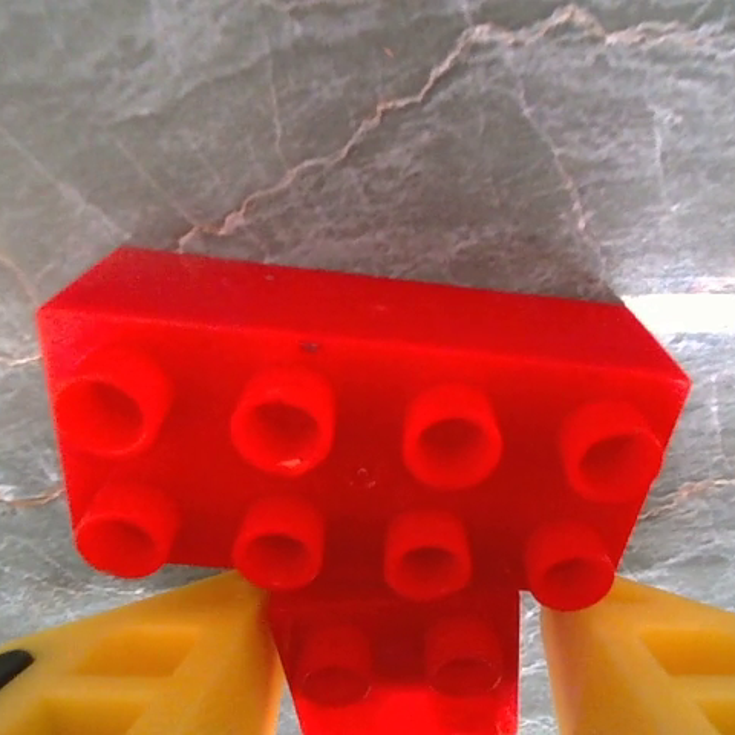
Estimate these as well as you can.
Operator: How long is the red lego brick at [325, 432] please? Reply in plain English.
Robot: Best guess, 5.9 centimetres.
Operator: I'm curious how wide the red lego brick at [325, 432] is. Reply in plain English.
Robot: About 3.8 centimetres, judging by the image.
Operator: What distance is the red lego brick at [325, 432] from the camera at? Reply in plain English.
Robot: 5.9 centimetres, roughly.
